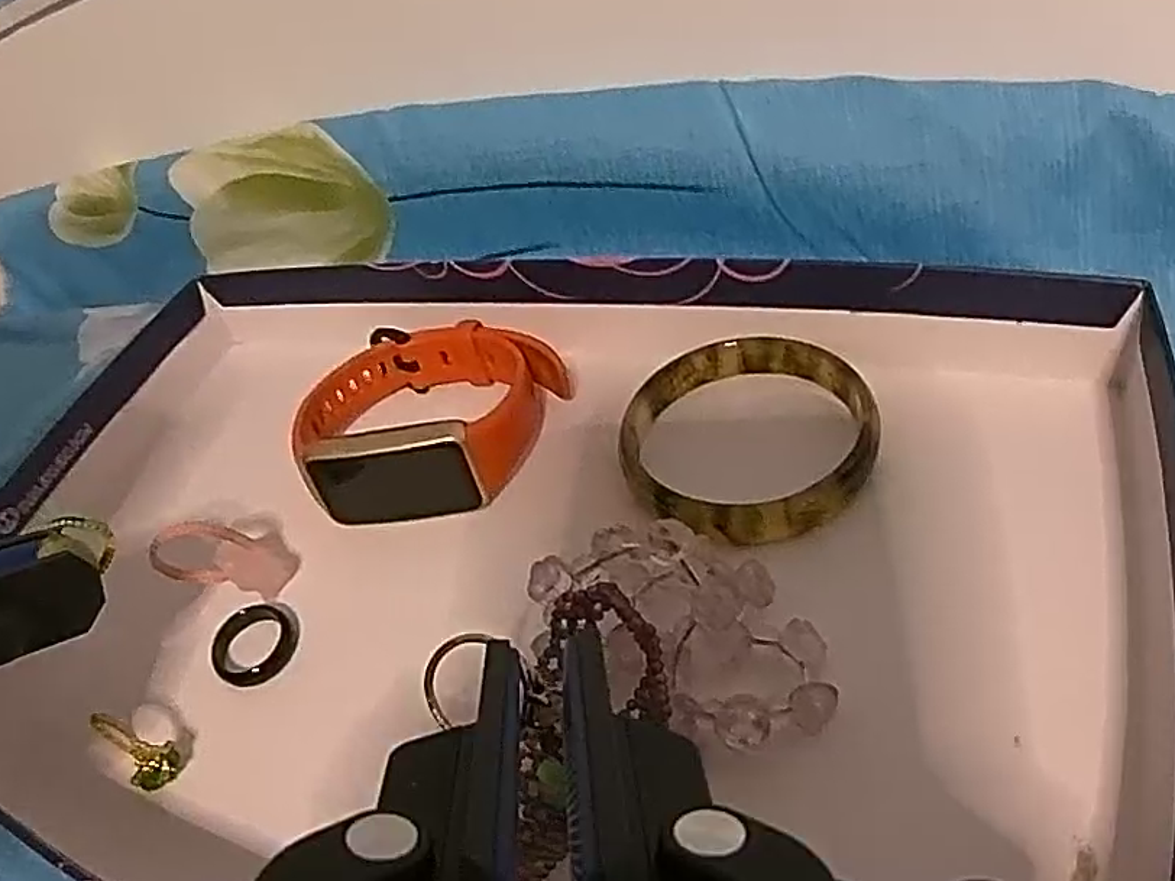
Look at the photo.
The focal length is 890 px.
Query: In a 1x2 grid whose cells are indexed by decreasing x, which cell contains the tray at 1006,605, column 1 or column 0?
Result: column 0
Query: Moving the orange smartwatch which way, right or left, would make it more off-centre in the picture?
Result: left
